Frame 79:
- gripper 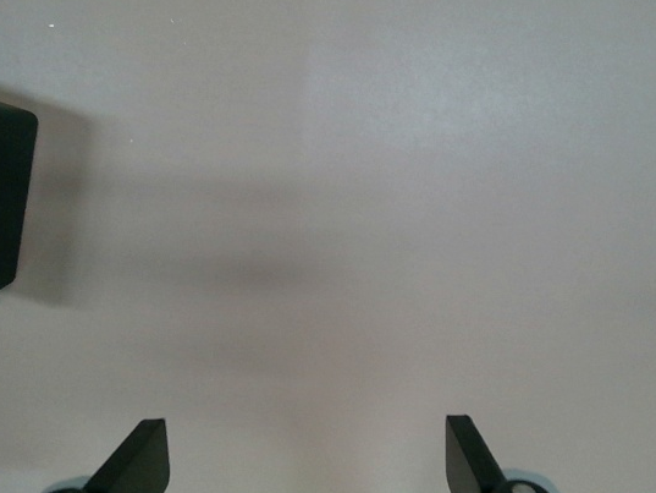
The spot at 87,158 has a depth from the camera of 0.577 metres.
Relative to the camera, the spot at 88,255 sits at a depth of 0.607 metres.
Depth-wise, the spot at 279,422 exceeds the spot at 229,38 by 0.115 metres.
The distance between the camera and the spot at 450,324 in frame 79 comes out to 0.600 metres.
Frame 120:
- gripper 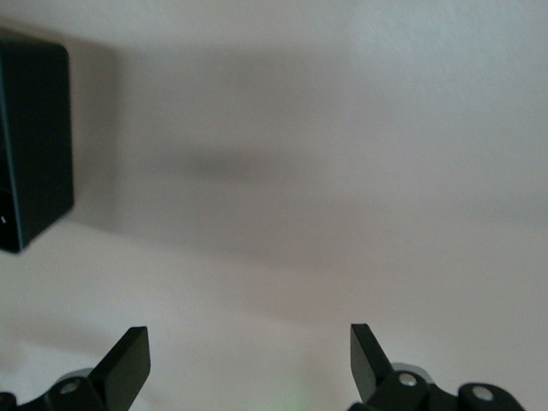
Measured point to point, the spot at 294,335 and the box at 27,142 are 0.423 metres apart.
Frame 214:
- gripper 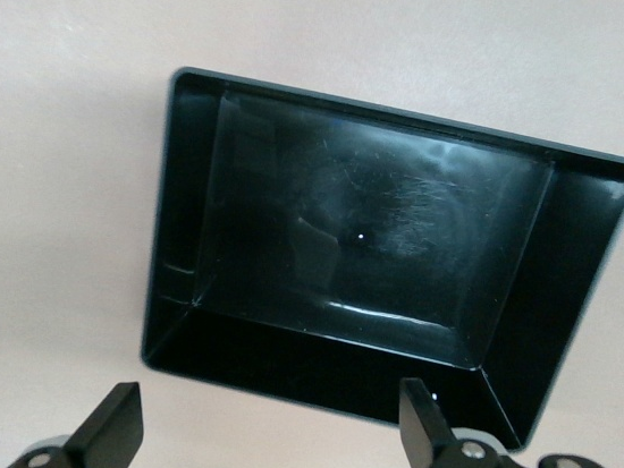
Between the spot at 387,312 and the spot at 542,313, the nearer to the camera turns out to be the spot at 542,313.
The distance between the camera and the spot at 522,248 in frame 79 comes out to 0.571 metres.
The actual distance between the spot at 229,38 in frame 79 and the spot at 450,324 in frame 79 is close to 0.432 metres.
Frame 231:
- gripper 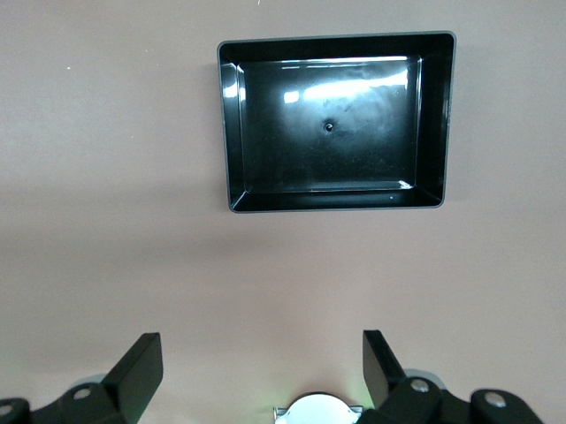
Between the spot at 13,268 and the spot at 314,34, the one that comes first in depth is the spot at 314,34.
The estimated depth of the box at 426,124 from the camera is 0.546 metres.
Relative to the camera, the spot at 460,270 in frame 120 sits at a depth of 0.421 metres.
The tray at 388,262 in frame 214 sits 0.425 metres from the camera.
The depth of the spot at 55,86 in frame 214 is 0.404 metres.
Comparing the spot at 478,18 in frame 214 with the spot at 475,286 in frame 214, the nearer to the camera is the spot at 478,18 in frame 214.
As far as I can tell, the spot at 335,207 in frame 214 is 0.415 metres from the camera.
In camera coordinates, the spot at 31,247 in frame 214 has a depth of 0.454 metres.
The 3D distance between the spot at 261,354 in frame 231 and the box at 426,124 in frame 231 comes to 0.536 metres.
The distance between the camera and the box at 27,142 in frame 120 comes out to 0.353 metres.
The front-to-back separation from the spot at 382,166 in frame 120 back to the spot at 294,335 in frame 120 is 0.133 metres.
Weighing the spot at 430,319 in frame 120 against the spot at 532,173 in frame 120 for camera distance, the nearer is the spot at 532,173 in frame 120.
